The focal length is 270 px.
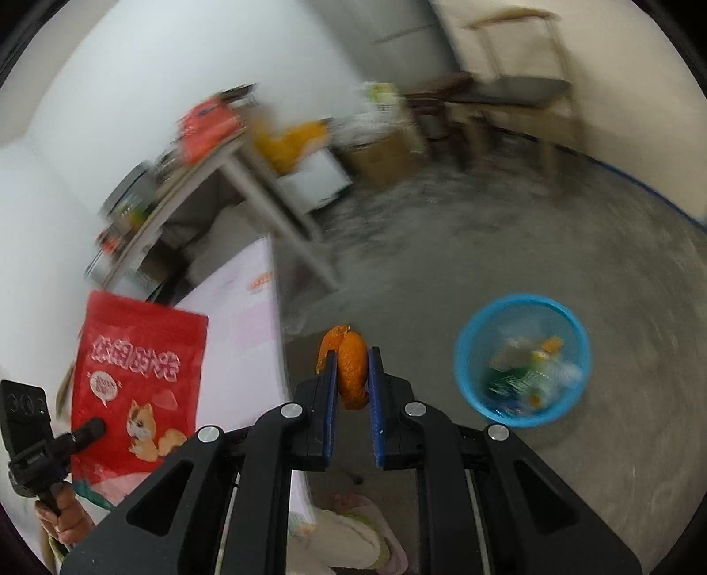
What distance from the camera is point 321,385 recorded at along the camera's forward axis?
9.0 cm

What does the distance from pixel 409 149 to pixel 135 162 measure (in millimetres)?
2088

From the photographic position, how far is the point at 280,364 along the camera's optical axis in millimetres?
322

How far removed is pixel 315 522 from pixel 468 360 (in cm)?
40.0

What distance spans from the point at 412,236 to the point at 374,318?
1.280ft

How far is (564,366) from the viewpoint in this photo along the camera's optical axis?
1.107 ft

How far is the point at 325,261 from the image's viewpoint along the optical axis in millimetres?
1267

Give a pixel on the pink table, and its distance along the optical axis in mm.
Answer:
(248, 327), 402 mm

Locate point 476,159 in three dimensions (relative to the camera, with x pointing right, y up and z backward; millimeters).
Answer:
(647, 683, -1170)

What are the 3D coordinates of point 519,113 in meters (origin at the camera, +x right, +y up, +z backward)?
(0.513, 0.543, -0.568)

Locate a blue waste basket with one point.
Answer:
(469, 354)

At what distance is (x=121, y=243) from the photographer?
0.745 meters

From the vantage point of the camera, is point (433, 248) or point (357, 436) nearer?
point (357, 436)

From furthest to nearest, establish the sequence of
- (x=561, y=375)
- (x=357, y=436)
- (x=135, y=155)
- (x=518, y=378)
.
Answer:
(x=135, y=155) → (x=357, y=436) → (x=518, y=378) → (x=561, y=375)

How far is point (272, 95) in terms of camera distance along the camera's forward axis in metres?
1.551

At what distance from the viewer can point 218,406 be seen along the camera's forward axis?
324mm

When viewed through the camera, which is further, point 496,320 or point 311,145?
point 311,145

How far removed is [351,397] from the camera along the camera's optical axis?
0.340ft

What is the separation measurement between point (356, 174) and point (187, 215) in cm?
120.4
